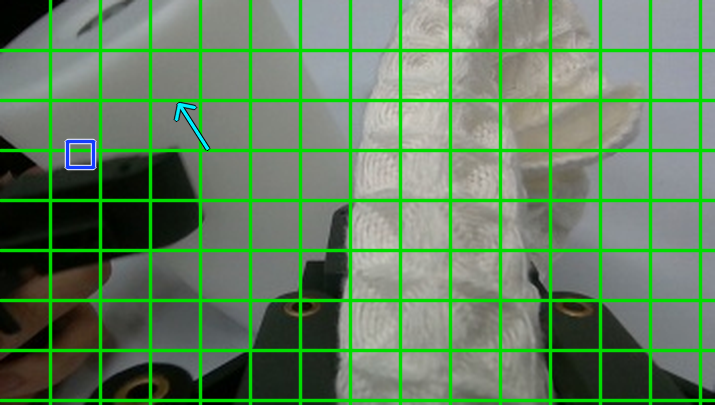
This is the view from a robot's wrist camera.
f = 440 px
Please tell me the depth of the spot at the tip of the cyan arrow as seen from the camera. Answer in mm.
around 123 mm

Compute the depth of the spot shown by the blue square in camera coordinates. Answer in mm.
around 126 mm

